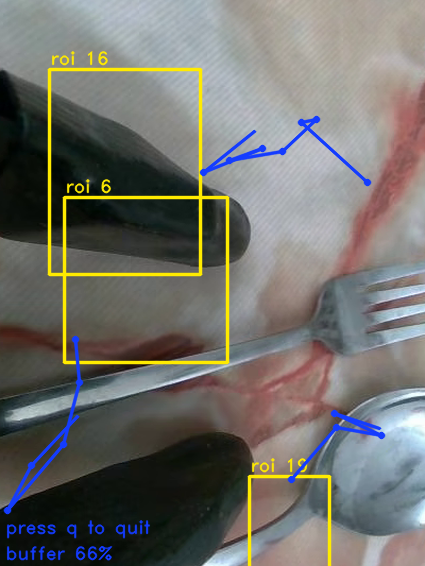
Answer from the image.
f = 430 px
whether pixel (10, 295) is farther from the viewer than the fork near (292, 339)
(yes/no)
no
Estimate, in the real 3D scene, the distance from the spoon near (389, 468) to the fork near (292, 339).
4.7 centimetres
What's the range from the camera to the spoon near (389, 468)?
11.8 centimetres
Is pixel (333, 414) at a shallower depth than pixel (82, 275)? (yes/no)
no
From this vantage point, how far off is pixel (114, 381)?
9.4 centimetres
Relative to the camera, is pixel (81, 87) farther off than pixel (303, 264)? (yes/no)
no
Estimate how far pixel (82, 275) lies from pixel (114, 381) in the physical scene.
2.5 centimetres
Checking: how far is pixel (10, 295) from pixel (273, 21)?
10.4 centimetres
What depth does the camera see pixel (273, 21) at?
12.4 centimetres
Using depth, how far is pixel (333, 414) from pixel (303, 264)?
4.5 centimetres
